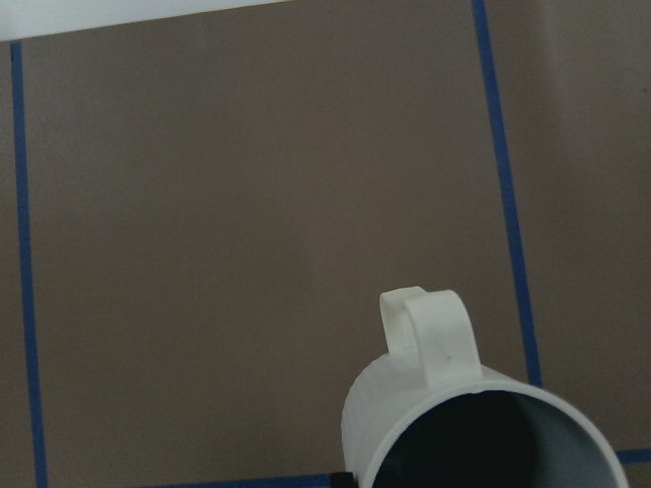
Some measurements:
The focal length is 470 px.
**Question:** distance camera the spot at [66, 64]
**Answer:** I'd estimate 41.6 cm.

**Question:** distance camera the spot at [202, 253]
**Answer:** I'd estimate 39.5 cm.

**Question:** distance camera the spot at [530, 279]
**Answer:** I'd estimate 37.4 cm.

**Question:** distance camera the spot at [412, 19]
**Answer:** I'd estimate 39.8 cm.

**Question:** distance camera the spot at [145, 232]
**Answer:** I'd estimate 39.9 cm.

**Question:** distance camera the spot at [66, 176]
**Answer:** I'd estimate 40.8 cm.

